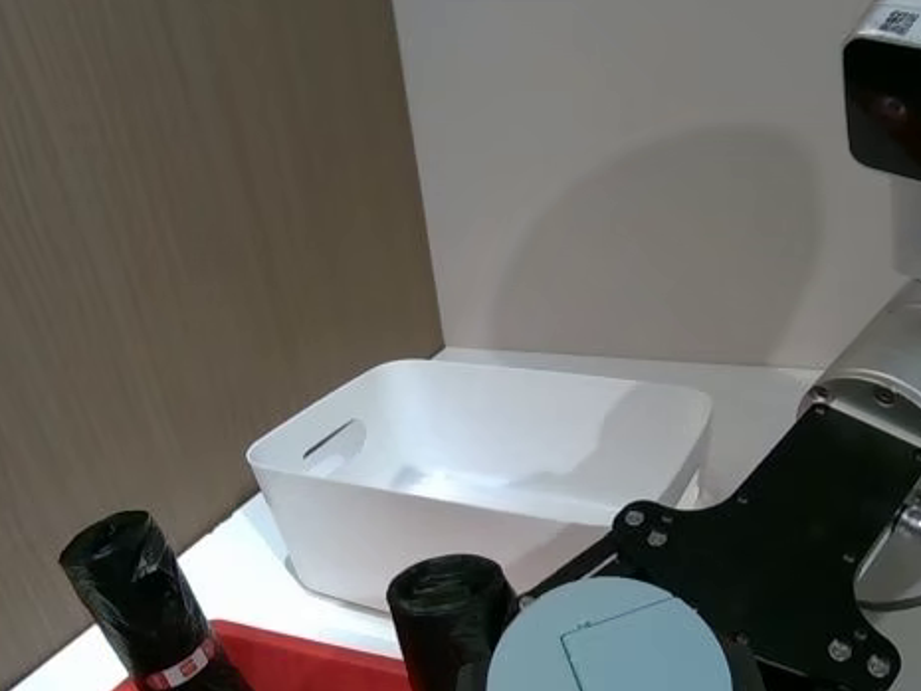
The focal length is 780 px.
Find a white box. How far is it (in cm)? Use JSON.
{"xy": [428, 458], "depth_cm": 70.9}
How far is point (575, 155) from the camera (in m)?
0.864
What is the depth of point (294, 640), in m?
0.435
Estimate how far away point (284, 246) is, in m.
0.727
